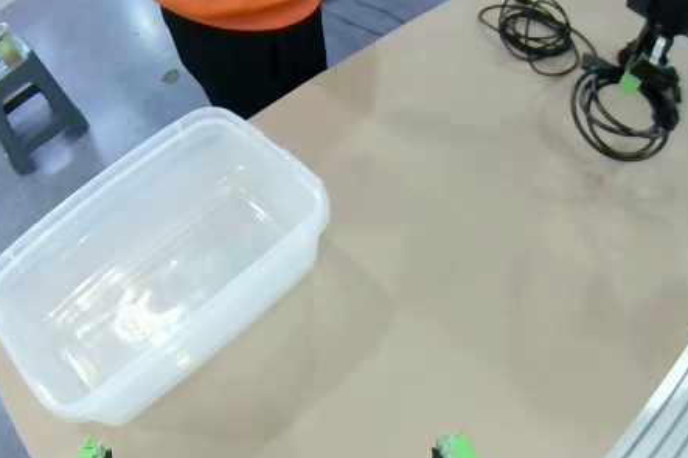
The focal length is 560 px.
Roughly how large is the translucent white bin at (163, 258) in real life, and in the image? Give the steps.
Actual size ~ 33.0 cm
Edges: (20, 373), (289, 155)
Size in pixels = sqrt((289 - 20)**2 + (373 - 155)**2) = 346 px
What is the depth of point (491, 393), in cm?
52.8
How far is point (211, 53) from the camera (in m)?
0.855
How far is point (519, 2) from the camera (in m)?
0.797
